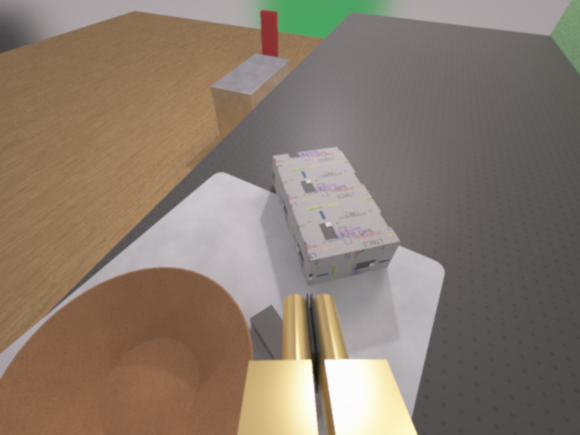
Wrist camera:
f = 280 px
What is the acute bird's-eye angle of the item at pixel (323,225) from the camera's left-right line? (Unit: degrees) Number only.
75
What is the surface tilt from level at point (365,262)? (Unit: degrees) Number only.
90
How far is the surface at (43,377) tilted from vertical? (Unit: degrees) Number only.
47
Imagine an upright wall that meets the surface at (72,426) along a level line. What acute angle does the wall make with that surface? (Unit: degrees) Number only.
48
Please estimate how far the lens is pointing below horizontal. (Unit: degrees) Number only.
48
